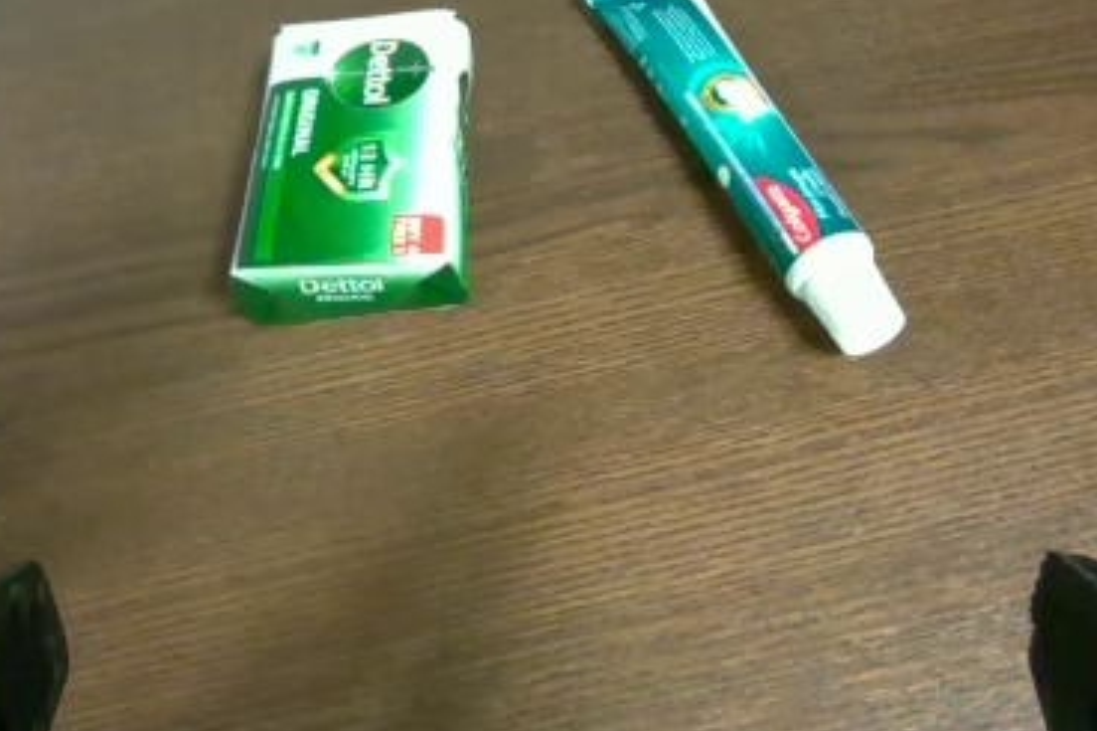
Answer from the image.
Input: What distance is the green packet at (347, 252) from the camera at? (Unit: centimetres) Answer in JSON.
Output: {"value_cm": 24}
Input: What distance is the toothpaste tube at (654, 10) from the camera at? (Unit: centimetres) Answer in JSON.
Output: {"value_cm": 29}
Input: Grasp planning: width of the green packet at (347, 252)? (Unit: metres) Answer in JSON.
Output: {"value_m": 0.05}
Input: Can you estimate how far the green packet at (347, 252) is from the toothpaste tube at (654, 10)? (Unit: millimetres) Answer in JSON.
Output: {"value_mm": 123}
